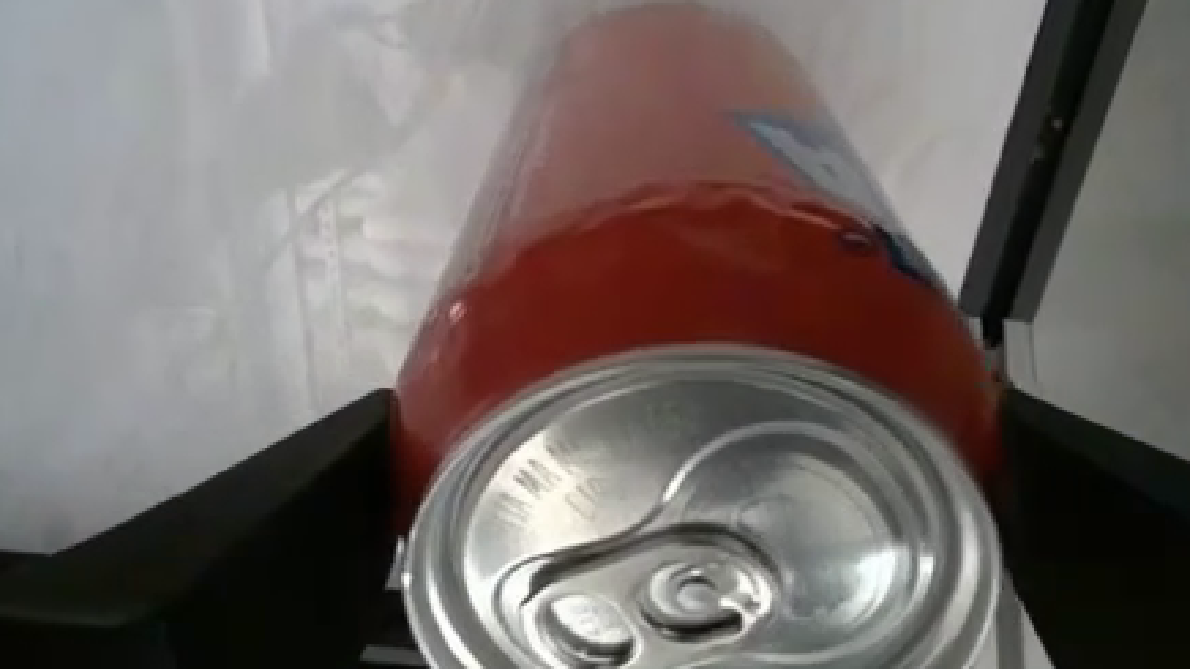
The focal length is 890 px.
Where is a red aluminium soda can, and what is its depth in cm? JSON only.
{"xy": [697, 435], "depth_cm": 8.6}
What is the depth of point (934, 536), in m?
0.09
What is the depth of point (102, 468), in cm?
24.4
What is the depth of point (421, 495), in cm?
8.8
